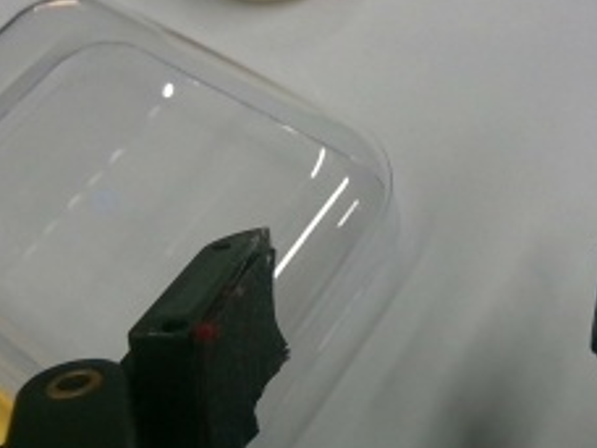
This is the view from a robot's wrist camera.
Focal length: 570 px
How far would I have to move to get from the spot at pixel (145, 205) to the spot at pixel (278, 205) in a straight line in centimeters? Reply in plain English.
Between the spot at pixel (145, 205) and the spot at pixel (278, 205), the distance is 3.9 cm.
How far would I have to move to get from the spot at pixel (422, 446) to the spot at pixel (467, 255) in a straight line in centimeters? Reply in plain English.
Between the spot at pixel (422, 446) and the spot at pixel (467, 255), the distance is 4.9 cm.
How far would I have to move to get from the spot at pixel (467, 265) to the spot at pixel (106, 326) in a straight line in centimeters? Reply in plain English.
Between the spot at pixel (467, 265) and the spot at pixel (106, 326), the distance is 9.6 cm.
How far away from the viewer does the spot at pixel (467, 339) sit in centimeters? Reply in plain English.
From where the picture was taken, the spot at pixel (467, 339) is about 13.3 cm away.
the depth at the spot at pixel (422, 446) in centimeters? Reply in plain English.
The z-distance from the camera to the spot at pixel (422, 446) is 12.5 cm.
